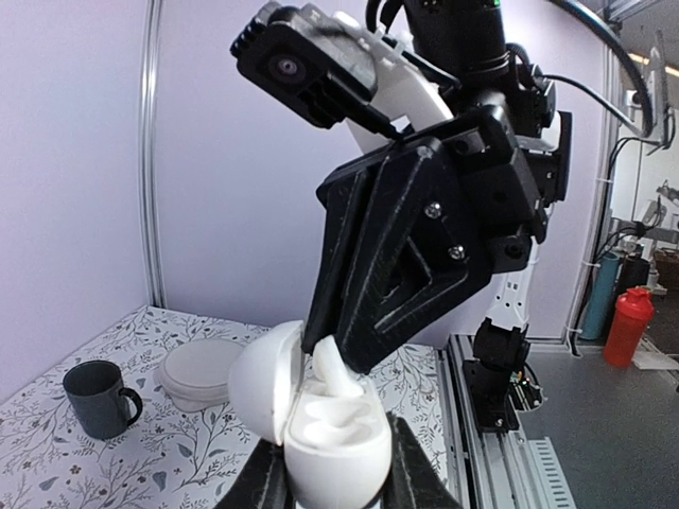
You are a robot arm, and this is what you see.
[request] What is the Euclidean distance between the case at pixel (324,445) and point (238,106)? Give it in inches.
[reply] 30.0 inches
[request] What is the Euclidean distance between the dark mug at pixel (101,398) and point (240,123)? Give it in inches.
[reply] 23.2 inches
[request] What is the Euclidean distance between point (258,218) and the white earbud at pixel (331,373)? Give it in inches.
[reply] 27.6 inches
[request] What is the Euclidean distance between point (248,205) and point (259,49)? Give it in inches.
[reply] 26.5 inches
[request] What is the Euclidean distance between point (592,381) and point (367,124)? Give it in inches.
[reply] 28.2 inches
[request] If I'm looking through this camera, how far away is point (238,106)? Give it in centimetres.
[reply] 71.6 centimetres
